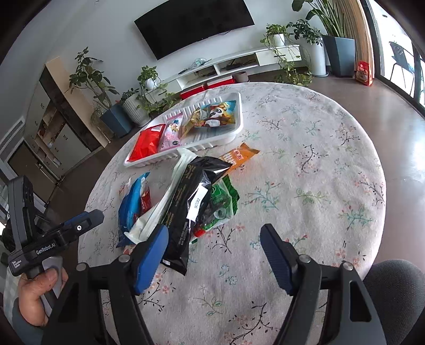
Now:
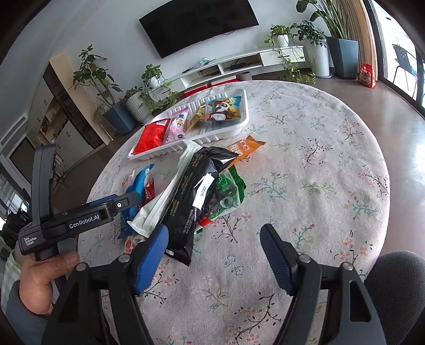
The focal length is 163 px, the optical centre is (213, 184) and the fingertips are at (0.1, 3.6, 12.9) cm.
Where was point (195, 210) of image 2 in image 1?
[190, 222]
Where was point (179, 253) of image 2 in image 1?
[175, 263]
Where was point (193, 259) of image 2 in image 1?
[189, 268]
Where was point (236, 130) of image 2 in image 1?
[230, 137]
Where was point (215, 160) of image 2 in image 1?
[208, 171]
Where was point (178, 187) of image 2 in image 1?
[172, 200]
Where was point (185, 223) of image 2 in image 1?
[180, 235]
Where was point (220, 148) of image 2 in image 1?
[214, 158]
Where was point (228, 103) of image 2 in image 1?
[222, 108]
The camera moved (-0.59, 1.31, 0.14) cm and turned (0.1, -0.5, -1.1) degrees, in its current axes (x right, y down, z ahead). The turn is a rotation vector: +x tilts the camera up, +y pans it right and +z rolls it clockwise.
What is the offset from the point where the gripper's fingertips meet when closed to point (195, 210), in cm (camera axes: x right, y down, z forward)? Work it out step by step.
In image 1: (190, 222)
Lens distortion: small
Without the rotation = (190, 222) rotated by (-0.1, 0.5, 1.1) degrees = (191, 222)
Shift in y = 222 − 210 = 12 px
Pixels from centre = 222 − 184 = 38 px
Depth = (focal length × move down − pixels from centre × move ahead) ÷ shift = (163 × 1.31 − 38 × 0.14) ÷ 12 = (213.53 − 5.32) ÷ 12 = 208.21 ÷ 12 = 17.4 cm
Right of the camera = (x − centre x) × depth ÷ focal length = (195 − 213) × 17.4 ÷ 163 = -1.9 cm
Down from the camera = (y − centre y) × depth ÷ focal length = (210 − 184) × 17.4 ÷ 163 = 2.8 cm
Offset = (right, down, depth) − fingertips = (-1.9, 2.8, 17.4) − (0.1, 3.6, 12.9) = (-2.0, -0.8, 4.5) cm
Between the fingers? no
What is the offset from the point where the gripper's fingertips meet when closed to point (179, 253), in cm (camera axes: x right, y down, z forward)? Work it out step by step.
In image 1: (175, 263)
Lens distortion: too large to triangulate
Depth by eye ≈ 16.2 cm
Right of the camera ≈ -3.6 cm
Down from the camera ≈ 7.5 cm
Offset = (right, down, depth) − fingertips = (-3.6, 7.5, 16.2) − (0.1, 3.6, 12.9) = (-3.7, 3.9, 3.3) cm
Between the fingers? no
